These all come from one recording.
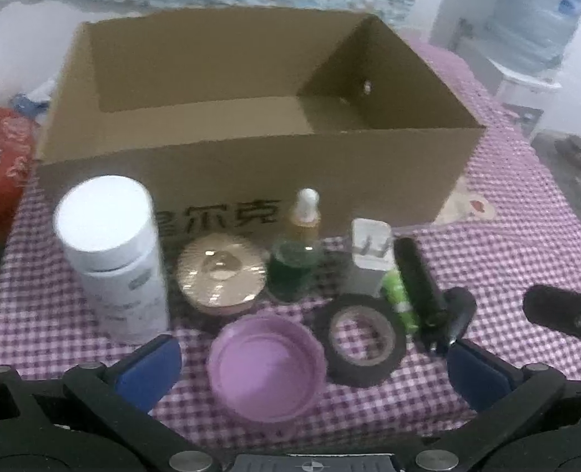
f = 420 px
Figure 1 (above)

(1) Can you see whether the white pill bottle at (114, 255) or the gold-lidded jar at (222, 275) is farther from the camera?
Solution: gold-lidded jar
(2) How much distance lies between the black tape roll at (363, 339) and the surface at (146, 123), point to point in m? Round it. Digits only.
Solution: 0.30
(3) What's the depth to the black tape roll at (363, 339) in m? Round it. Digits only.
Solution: 0.28
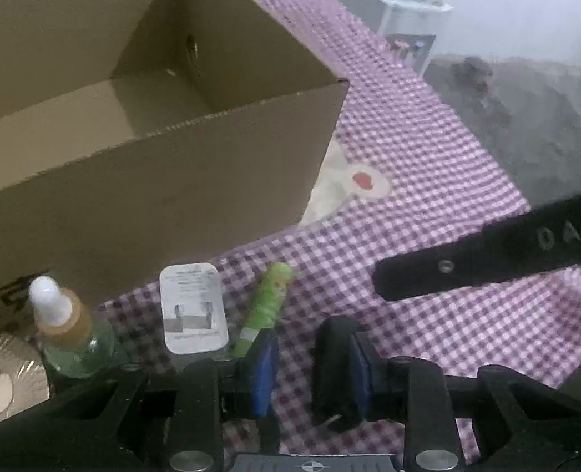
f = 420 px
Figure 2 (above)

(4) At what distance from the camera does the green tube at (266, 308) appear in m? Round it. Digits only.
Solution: 0.21
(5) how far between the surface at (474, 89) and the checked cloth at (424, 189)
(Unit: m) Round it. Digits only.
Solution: 1.30
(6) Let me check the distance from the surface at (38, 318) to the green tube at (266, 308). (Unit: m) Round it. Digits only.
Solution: 0.12
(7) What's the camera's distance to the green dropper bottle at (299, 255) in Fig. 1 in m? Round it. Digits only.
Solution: 0.26
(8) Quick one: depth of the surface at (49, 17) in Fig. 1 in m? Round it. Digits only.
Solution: 0.85
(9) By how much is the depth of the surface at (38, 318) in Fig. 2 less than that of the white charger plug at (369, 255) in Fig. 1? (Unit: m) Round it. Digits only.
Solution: 0.15
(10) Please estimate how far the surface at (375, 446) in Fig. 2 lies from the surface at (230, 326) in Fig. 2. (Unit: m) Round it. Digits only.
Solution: 0.10
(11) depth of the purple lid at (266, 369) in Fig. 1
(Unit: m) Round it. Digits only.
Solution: 0.26
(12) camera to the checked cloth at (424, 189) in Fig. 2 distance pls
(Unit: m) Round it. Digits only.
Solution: 0.31
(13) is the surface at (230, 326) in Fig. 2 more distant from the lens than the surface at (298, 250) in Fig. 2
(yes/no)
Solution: no
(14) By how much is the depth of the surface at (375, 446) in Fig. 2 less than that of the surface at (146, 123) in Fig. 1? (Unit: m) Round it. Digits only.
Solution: 0.20
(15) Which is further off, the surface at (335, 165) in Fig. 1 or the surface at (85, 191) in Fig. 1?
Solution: surface at (335, 165) in Fig. 1
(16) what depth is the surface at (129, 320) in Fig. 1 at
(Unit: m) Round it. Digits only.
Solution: 0.23
